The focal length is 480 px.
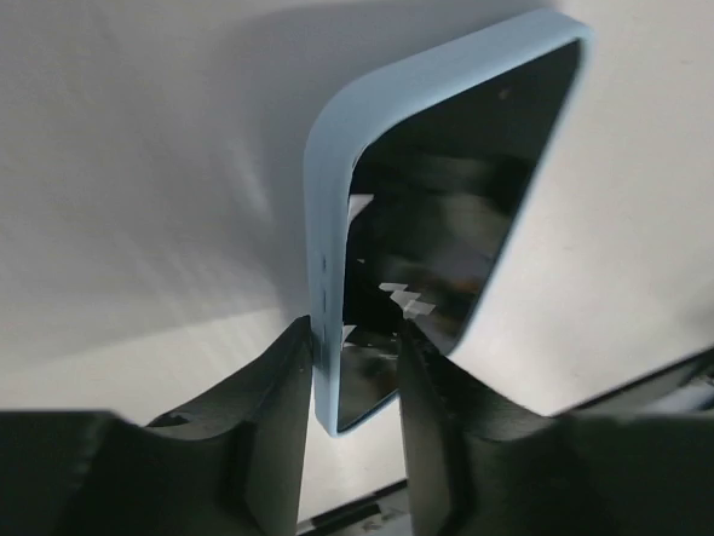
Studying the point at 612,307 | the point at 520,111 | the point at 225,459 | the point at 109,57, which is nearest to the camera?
the point at 225,459

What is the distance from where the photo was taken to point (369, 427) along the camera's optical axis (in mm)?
294

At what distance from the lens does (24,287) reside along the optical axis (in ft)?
0.378

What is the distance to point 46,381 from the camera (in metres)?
0.147

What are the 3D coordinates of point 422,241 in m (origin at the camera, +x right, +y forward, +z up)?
(0.017, 0.124, 0.007)

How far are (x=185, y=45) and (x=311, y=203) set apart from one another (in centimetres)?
4.1

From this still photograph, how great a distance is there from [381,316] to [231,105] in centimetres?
7.1

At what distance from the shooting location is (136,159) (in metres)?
0.099

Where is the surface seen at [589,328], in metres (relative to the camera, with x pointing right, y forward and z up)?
(0.147, 0.297, -0.038)

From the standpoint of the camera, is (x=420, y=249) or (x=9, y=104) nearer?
(x=9, y=104)

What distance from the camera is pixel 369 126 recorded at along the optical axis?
0.090 m

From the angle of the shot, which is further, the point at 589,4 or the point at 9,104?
the point at 589,4

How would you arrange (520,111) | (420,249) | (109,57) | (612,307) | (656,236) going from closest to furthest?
(109,57), (520,111), (420,249), (656,236), (612,307)

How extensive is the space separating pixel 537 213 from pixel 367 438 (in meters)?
0.201

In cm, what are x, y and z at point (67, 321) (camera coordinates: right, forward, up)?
(-8.0, 12.9, -1.5)

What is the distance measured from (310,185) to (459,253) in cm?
5.2

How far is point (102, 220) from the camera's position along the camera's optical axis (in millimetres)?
108

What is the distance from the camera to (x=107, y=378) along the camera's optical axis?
0.157m

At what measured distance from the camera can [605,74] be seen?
12.8 cm

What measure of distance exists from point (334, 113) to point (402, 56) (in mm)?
20

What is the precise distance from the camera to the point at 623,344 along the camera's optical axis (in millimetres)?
354

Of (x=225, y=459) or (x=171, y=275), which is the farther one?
(x=171, y=275)

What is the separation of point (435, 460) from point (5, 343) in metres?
0.123
